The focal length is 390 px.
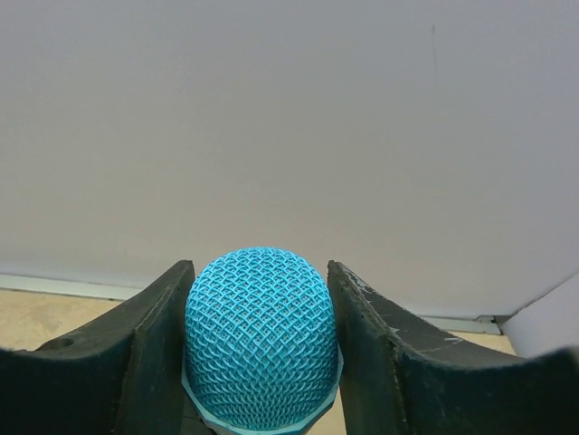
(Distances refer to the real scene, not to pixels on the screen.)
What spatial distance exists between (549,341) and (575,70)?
490 mm

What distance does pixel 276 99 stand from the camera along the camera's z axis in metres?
0.38

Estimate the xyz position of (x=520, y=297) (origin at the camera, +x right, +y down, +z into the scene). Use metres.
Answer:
(0.399, 0.139, 0.698)

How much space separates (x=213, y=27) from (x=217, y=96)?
0.206 feet

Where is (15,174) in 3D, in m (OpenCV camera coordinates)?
(-0.306, -0.048, 0.419)

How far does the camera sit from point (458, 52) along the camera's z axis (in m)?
0.35

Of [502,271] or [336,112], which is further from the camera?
[502,271]

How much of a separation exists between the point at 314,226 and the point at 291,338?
1.361 feet

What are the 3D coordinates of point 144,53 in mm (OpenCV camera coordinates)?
(-126, -142, 333)

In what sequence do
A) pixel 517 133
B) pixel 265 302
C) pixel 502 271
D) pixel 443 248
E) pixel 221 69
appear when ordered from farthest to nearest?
pixel 502 271
pixel 443 248
pixel 517 133
pixel 221 69
pixel 265 302

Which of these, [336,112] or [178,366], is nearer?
[178,366]

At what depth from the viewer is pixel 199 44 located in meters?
0.33

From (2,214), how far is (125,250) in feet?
0.50

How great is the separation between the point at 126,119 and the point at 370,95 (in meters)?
0.24

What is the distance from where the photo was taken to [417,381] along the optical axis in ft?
0.21

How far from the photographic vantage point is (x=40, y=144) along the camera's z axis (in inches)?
15.50

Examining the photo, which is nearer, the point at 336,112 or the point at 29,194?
the point at 336,112

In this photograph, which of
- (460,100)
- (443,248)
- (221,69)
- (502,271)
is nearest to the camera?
(221,69)

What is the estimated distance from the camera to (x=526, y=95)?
0.39 meters

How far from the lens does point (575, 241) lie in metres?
0.58

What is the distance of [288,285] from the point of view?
0.11 meters

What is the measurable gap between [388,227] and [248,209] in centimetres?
18.6

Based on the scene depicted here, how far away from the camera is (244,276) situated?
0.11 m
